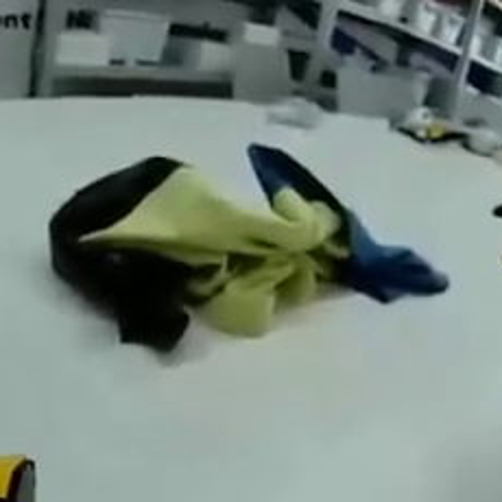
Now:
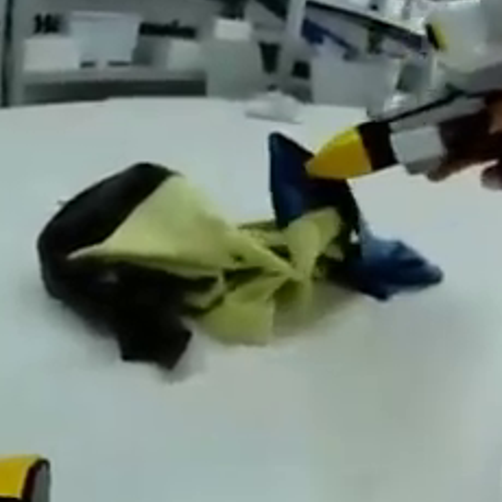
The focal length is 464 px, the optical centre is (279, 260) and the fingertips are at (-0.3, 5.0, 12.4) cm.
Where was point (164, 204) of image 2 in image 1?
[172, 193]
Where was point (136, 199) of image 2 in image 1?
[147, 188]
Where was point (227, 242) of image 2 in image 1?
[230, 232]
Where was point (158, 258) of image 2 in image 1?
[163, 244]
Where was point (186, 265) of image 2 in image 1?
[190, 252]
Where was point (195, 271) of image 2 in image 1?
[198, 259]
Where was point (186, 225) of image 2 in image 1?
[191, 214]
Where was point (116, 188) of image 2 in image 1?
[130, 178]
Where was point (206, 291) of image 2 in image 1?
[208, 279]
